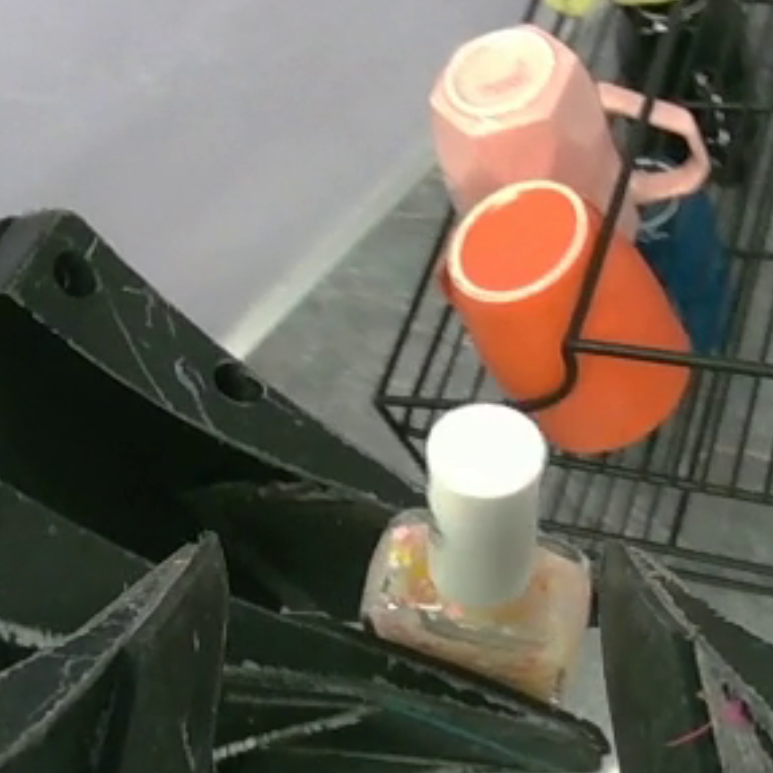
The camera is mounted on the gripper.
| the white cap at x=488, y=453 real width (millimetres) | 15 |
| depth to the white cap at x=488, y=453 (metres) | 0.140 |
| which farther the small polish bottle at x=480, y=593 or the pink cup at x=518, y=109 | pink cup |
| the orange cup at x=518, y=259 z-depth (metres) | 0.401 |
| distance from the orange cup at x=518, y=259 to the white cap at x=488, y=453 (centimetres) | 27.0 |
